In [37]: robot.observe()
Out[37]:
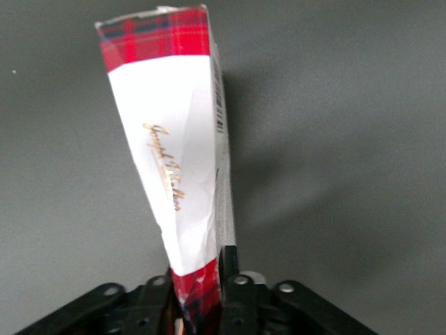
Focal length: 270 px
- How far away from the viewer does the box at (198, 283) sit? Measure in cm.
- About 10.5 centimeters.
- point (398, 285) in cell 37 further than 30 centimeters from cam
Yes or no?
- No.
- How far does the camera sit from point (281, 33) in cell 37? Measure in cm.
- About 18.2 centimeters.
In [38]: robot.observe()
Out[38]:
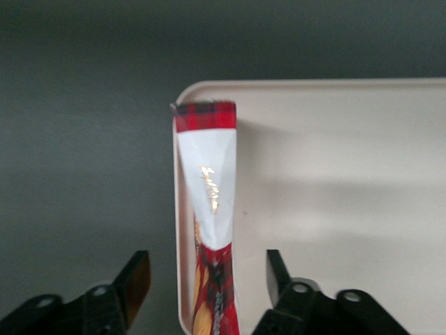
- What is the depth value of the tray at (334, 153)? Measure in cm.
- About 27.0 centimeters.
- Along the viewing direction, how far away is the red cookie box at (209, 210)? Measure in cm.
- About 16.6 centimeters.
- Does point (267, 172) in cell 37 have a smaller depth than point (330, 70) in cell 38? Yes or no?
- Yes.
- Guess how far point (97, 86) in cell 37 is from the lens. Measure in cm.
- About 19.9 centimeters.
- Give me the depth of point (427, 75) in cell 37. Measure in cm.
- About 17.4 centimeters.
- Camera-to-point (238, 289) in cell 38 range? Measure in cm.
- About 27.8 centimeters.
